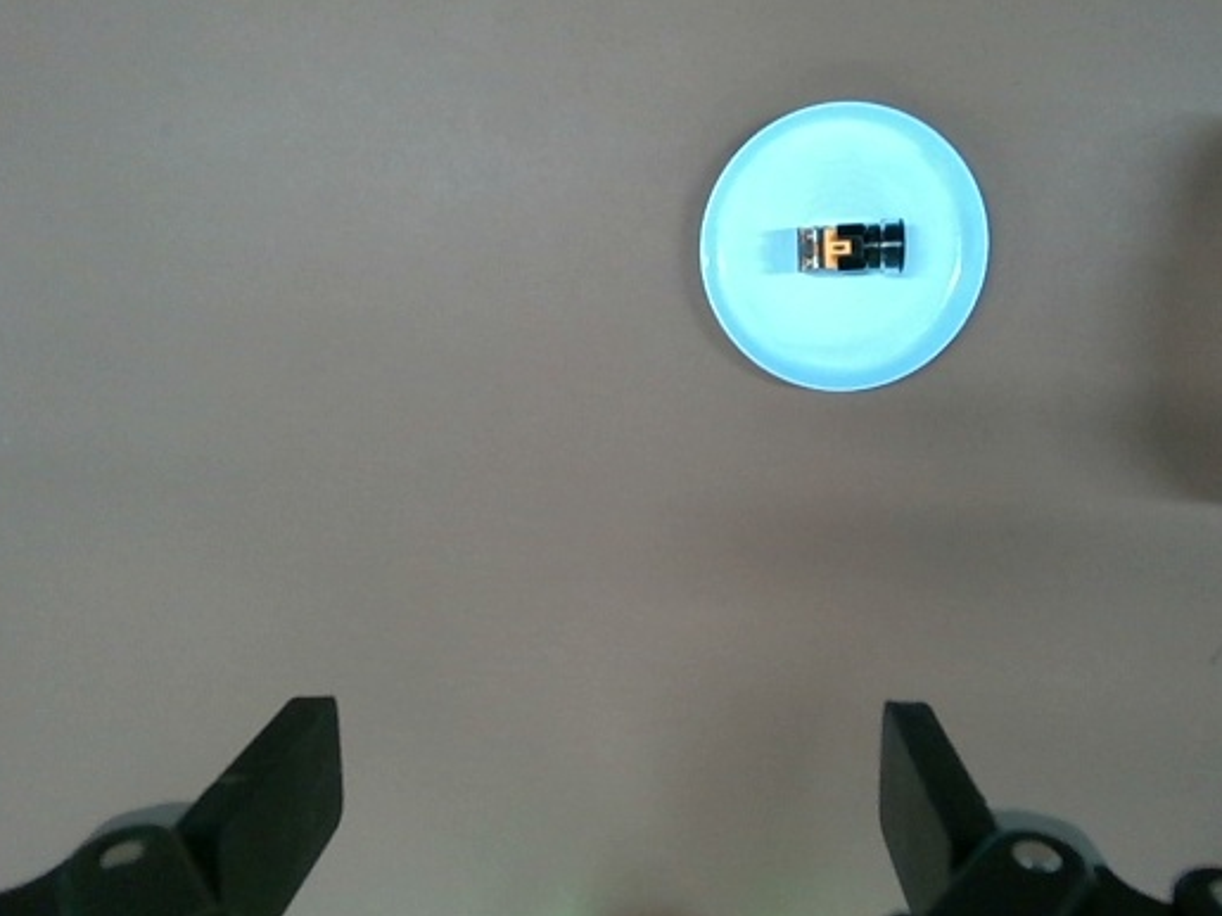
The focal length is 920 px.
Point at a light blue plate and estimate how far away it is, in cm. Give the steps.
Pixel: (834, 162)
Edges: (741, 350), (947, 143)
Size in pixels = √((947 − 741)² + (350 − 143)²) = 292 px
Real size ≈ 18.6 cm
Depth = focal length × real size ÷ size in pixels = 920 × 18.6 ÷ 292 = 58.6 cm
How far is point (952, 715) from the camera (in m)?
0.66
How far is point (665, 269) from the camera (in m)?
0.62
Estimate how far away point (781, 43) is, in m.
0.59
